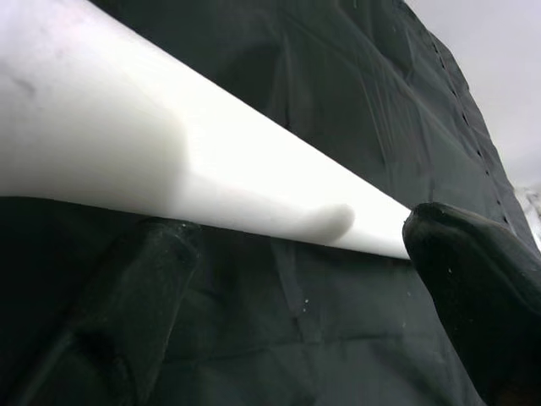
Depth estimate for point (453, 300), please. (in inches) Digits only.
2.9

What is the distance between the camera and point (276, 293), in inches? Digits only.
5.4

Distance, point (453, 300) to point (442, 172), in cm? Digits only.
24.5

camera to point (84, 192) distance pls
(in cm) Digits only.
7.0

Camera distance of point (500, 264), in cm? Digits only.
6.4

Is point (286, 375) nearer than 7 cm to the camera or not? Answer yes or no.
No

